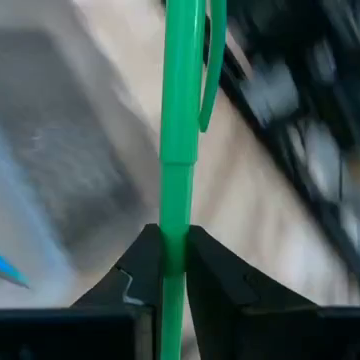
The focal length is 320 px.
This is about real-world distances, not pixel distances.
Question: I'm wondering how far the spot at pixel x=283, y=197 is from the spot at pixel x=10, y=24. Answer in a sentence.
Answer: The distance from the spot at pixel x=10, y=24 to the spot at pixel x=283, y=197 is 42.2 centimetres.

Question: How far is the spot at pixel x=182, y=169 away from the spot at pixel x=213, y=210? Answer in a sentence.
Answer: distance from the spot at pixel x=182, y=169 to the spot at pixel x=213, y=210 is roughly 28.0 centimetres

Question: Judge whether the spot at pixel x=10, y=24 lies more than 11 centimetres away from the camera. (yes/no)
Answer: yes

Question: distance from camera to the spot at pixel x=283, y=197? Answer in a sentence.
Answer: The spot at pixel x=283, y=197 lies at roughly 51.1 centimetres from the camera.

